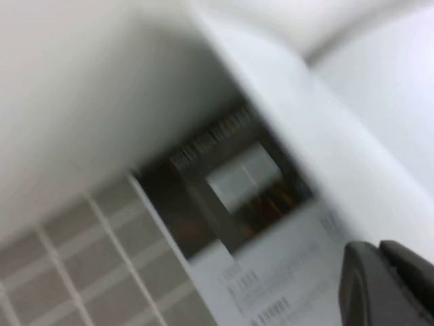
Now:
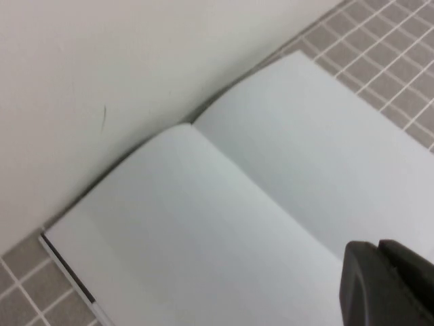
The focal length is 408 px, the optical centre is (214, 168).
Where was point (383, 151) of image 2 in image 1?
out of view
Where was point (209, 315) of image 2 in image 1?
[302, 298]
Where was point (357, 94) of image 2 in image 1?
out of view
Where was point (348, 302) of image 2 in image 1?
on the gripper
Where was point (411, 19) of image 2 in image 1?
out of view
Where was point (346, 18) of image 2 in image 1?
out of view
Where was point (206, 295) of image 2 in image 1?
[299, 275]
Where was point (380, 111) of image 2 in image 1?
out of view
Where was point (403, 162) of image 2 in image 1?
out of view
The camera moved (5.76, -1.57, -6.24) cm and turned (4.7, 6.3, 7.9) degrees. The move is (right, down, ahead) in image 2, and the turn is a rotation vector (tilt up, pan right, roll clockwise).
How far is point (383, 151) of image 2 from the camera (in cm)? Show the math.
In image 1: out of view, so can't triangulate
Estimated depth ~ 51.6 cm
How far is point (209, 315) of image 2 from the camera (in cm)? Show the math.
In image 1: (302, 298)
Lens distortion: small
Corrected for the turn = (302, 298) rotated by (-4.7, -6.3, -7.9) degrees = (277, 322)
Shift in x = 277 - 209 = 68 px
Pixels from centre = 277 - 214 = 63 px
Depth = (focal length * move right - pixels from centre * move ahead) / shift = (408 * 5.76 - 63 * (-6.24)) / 68 = (2350.08 - (-393.12)) / 68 = 2743.2 / 68 = 40.3 cm
